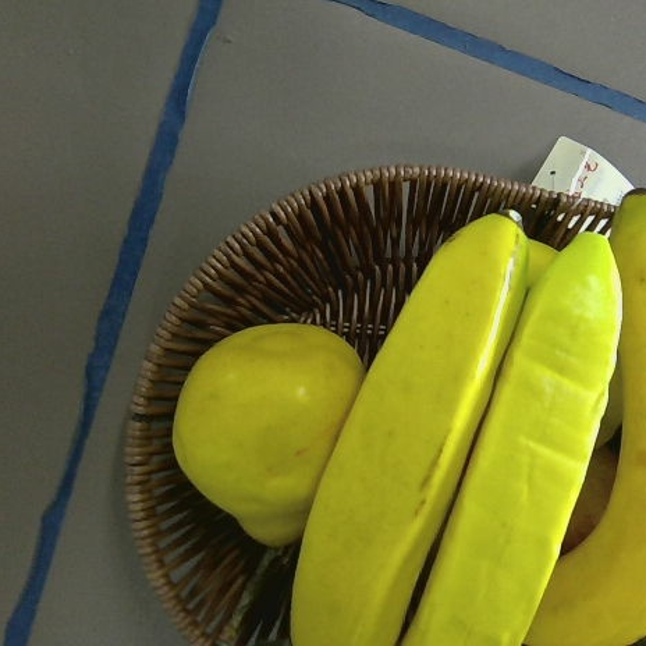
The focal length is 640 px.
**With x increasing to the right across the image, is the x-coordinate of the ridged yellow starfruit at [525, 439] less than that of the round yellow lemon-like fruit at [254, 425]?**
No.

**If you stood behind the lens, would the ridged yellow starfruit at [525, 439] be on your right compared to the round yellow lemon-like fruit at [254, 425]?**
Yes.

